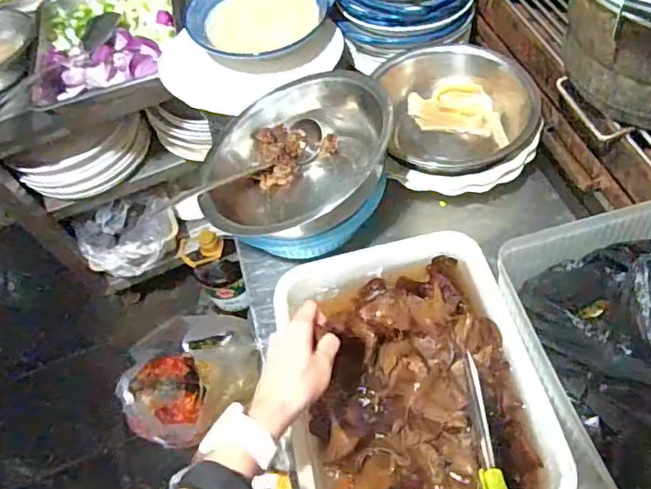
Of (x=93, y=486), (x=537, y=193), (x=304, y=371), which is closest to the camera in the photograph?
(x=304, y=371)

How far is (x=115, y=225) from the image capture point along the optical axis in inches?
61.77

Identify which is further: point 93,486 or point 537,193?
point 93,486

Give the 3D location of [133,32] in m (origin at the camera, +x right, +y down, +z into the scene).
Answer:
(-0.391, -0.440, 1.176)

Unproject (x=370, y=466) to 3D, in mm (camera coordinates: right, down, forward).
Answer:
(51, 229, 602)

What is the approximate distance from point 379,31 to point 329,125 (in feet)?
0.645

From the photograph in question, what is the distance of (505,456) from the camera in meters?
0.572

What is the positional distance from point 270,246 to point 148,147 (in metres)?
0.792

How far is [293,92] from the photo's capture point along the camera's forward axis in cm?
85.0

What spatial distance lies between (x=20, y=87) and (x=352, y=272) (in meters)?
0.803

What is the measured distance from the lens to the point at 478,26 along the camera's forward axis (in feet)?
3.292

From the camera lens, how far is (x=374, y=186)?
2.483 ft

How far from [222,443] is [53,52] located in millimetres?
986

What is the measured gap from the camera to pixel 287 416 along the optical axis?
496 millimetres

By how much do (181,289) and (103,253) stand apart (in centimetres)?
28.9

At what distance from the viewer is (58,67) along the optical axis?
1142 millimetres

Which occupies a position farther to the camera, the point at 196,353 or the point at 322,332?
the point at 196,353

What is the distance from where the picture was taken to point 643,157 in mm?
694

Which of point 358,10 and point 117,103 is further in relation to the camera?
point 117,103

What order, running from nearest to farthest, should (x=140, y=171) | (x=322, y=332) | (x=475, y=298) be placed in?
(x=322, y=332) → (x=475, y=298) → (x=140, y=171)

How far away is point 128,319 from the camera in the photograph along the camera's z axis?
1.796m

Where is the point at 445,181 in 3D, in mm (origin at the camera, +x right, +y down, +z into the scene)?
(177, -93, 796)

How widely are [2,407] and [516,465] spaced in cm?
169.9
